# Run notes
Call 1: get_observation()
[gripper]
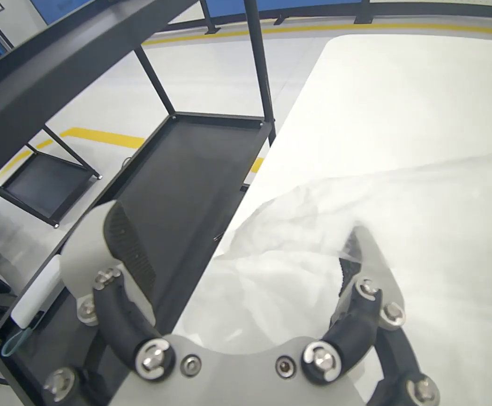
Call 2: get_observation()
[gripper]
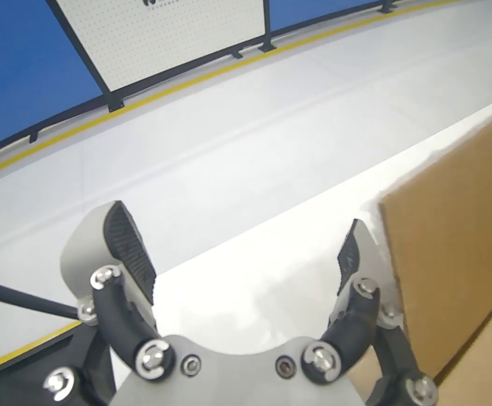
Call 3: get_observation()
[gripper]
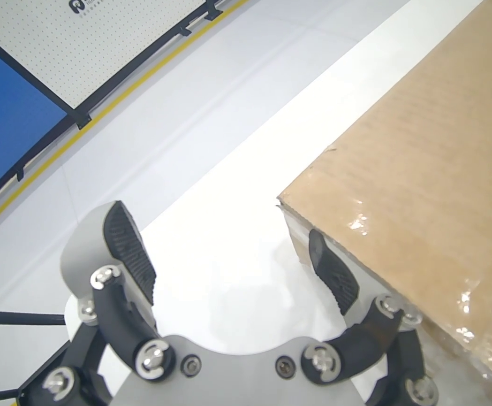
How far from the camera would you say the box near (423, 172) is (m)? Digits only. 0.12
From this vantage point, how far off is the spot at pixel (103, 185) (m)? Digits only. 1.45
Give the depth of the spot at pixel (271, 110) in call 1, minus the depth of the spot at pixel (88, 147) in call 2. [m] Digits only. -1.02
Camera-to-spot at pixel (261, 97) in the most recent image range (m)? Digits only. 1.35
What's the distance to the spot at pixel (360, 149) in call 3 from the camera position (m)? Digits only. 0.13
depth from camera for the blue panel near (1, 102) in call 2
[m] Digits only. 1.47
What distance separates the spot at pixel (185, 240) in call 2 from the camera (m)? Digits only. 1.09
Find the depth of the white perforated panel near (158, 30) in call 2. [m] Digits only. 1.64
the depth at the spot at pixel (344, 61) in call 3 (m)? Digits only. 0.39
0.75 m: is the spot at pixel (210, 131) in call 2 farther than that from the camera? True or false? true
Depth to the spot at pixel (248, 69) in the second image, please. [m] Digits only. 1.91
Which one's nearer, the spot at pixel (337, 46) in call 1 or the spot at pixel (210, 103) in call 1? spot at pixel (337, 46) in call 1
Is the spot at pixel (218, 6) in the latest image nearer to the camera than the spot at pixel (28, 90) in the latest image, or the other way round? spot at pixel (28, 90) in the latest image
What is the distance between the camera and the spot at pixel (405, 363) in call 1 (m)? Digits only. 0.07
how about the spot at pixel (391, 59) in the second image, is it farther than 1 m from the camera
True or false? true
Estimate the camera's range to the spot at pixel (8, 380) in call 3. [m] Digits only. 1.00
